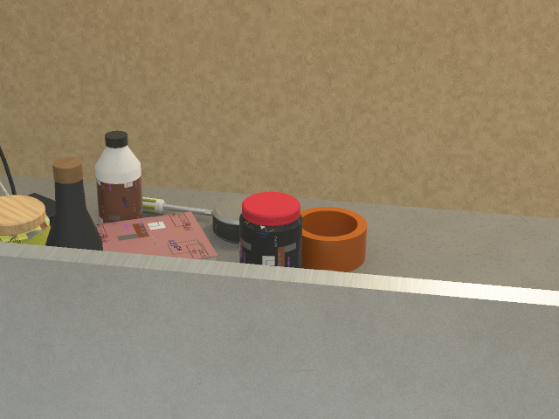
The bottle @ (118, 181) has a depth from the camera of 1.37 m.
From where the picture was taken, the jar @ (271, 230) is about 1.24 m away.
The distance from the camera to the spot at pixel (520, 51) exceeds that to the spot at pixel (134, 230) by 0.30 m.
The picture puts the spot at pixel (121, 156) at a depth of 1.37 m.
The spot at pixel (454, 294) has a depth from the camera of 0.70 m.
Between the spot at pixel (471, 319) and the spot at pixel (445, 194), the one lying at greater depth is the spot at pixel (445, 194).
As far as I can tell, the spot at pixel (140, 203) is 1.41 m from the camera.
